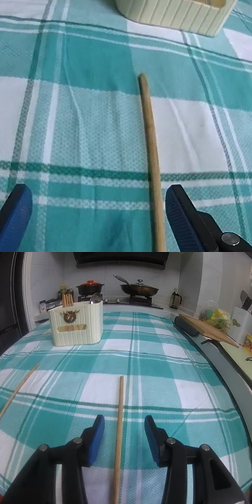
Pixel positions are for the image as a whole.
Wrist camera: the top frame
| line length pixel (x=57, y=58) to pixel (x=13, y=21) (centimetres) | 7.7 |
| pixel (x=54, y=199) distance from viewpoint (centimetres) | 15.1 |
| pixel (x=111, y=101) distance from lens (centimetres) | 21.1 |
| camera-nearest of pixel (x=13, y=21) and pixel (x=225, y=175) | pixel (x=225, y=175) |
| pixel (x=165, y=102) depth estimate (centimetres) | 23.1 |
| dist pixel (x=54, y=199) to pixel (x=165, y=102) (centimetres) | 13.3 |
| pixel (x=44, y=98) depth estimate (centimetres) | 19.2 |
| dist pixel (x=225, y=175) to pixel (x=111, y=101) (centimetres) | 11.7 |
